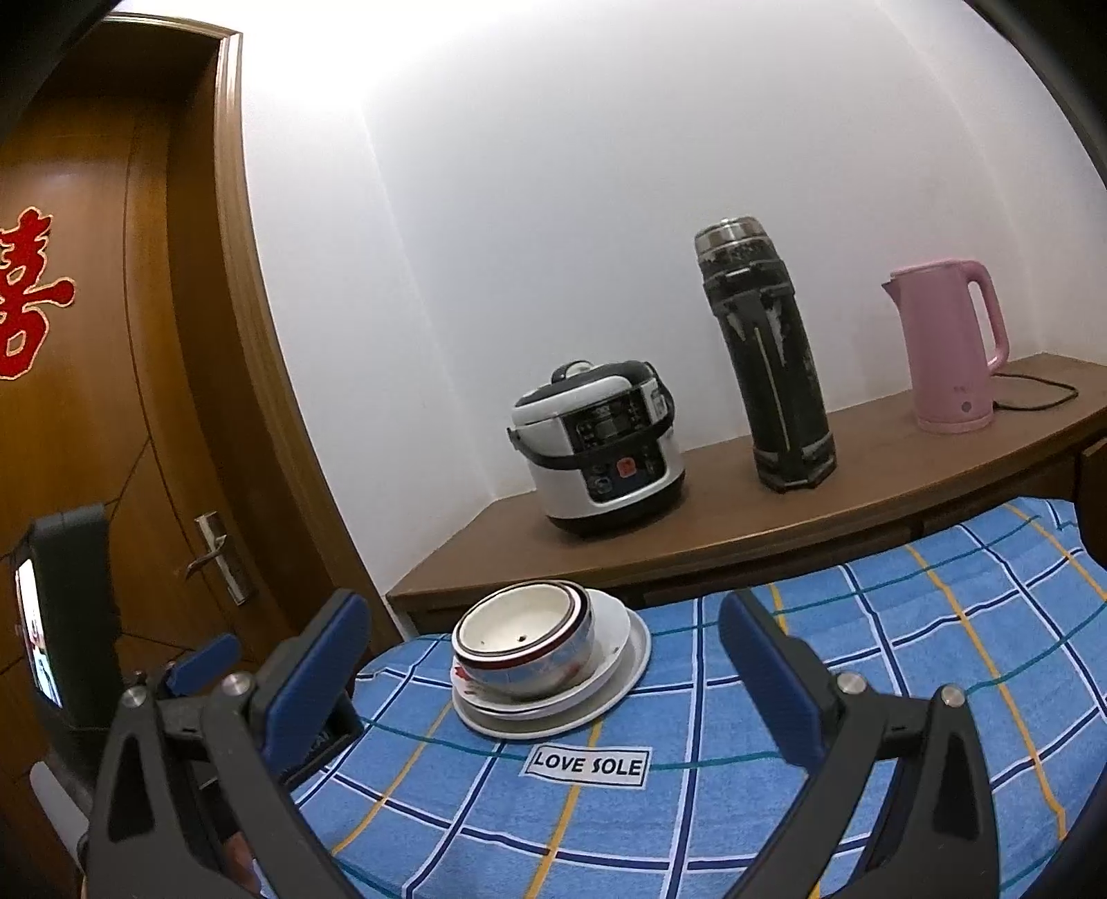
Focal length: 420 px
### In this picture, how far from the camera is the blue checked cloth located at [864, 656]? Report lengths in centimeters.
23.3 cm

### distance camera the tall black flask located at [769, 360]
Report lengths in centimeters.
40.5 cm

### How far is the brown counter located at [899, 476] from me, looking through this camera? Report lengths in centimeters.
35.9 cm

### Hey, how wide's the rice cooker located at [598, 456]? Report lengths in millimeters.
209 mm

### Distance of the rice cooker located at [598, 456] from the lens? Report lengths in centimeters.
50.3 cm

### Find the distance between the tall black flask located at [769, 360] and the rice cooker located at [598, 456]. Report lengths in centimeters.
23.1 cm

